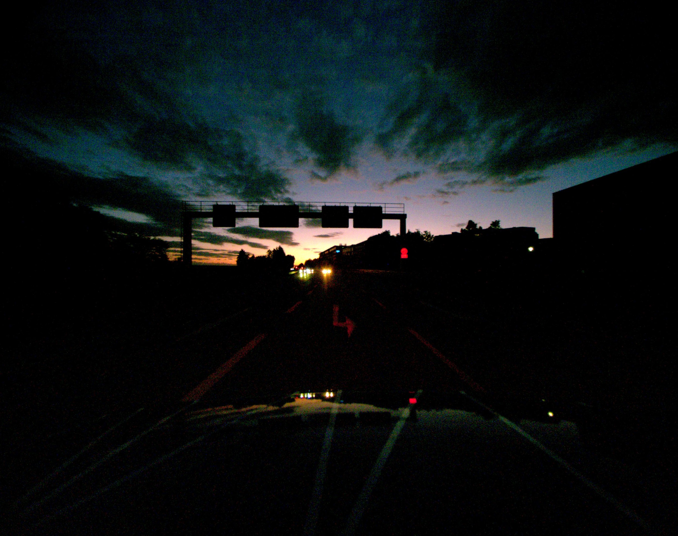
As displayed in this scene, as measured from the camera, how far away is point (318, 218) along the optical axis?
23882 mm

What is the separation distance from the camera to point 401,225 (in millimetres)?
23865

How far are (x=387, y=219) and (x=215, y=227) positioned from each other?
17.3 m

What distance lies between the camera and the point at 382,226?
81.4 ft

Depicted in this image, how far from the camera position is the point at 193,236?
2399cm

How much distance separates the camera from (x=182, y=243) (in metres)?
22.9

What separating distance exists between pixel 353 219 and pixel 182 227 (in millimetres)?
16780

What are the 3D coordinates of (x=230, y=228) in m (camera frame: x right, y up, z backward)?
(-11.03, 4.23, -23.90)

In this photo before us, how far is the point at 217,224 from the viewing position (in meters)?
23.9

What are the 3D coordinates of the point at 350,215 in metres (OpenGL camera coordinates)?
(1.01, 5.52, -23.93)

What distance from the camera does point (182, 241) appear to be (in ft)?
74.8

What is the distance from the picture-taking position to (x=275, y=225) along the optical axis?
24207 millimetres

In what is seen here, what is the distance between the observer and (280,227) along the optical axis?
24242mm

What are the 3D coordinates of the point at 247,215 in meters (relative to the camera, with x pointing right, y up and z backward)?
(-9.02, 5.32, -23.17)

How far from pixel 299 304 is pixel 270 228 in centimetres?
1502

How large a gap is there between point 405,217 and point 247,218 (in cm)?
1565
